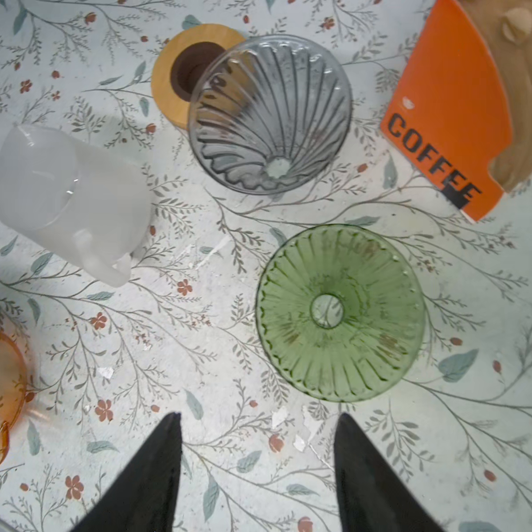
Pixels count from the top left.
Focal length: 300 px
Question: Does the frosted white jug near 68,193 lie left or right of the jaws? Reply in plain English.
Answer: The frosted white jug near 68,193 is positioned to the gripper's left.

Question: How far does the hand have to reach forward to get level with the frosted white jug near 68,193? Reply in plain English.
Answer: In the gripper's forward direction, the gap from the tips to the frosted white jug near 68,193 measures 15.0cm.

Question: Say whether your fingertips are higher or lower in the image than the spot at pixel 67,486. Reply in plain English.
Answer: In the image, the fingertips appear higher than the spot at pixel 67,486.

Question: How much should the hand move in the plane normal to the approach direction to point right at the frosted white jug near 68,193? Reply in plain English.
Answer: The in-plane displacement from the gripper axis to the frosted white jug near 68,193 amounts to 13.4cm to the left and 3.1cm up.

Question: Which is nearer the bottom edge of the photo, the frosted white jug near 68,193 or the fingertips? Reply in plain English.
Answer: The fingertips are closer to the bottom edge than the frosted white jug near 68,193.

